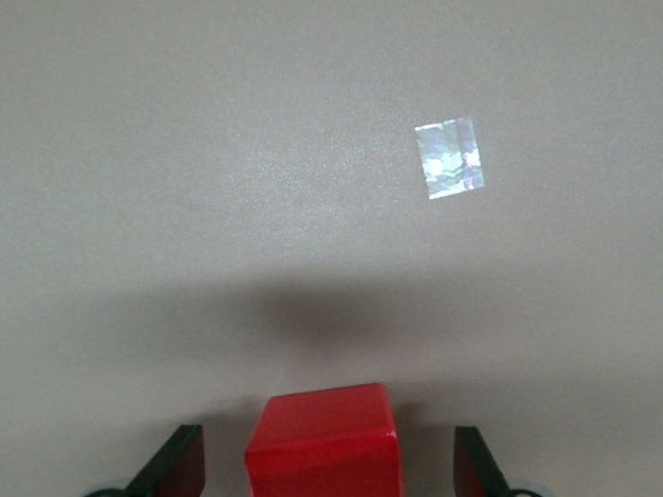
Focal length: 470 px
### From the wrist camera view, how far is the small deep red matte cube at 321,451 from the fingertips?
Around 0.8 inches to the small deep red matte cube at 321,451.

